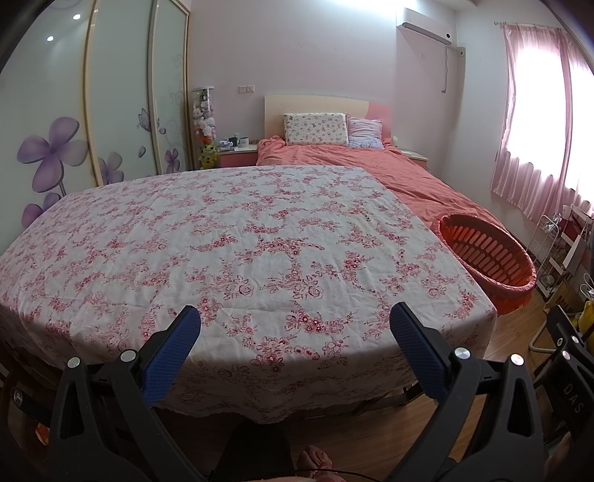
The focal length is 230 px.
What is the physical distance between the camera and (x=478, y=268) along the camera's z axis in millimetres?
469

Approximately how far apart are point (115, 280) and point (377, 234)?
0.396 m

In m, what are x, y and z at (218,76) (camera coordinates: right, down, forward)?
(-0.855, -1.814, 1.924)

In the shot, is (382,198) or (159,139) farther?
(159,139)

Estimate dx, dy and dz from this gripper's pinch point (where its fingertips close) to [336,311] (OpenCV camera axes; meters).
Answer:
(0.041, 0.036, 0.094)

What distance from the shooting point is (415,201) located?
1.129 metres

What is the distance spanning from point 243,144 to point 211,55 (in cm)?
119.1

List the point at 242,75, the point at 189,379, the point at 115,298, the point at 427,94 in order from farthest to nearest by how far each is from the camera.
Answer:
the point at 427,94 > the point at 242,75 > the point at 115,298 > the point at 189,379

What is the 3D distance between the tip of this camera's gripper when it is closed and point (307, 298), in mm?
110

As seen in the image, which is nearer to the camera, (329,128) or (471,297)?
(471,297)

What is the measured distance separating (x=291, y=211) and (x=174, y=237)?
205 millimetres

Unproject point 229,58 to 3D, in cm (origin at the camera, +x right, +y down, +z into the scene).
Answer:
(-72.9, -200.5, 181.8)

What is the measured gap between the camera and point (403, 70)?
79.26 inches

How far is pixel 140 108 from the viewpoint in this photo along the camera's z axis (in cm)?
119.9

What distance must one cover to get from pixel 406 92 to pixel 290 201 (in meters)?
2.880

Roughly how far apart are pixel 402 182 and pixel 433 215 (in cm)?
53.2

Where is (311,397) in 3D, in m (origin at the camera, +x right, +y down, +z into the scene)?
(0.017, 0.179, 0.219)

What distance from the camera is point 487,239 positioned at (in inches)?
17.14

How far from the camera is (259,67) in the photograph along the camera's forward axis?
193.3cm

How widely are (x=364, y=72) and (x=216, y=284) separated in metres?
2.857

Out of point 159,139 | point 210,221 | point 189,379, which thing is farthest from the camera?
point 159,139

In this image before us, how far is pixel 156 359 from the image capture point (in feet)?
0.205

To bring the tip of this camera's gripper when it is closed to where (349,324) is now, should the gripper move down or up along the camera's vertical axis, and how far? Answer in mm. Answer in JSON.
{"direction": "down", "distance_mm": 46}

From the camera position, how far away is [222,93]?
204.7 centimetres

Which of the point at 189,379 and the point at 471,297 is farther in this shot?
the point at 471,297

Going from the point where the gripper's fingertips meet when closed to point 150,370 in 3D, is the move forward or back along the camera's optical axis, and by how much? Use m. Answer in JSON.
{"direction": "back", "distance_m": 0.073}

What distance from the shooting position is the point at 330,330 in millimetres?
203
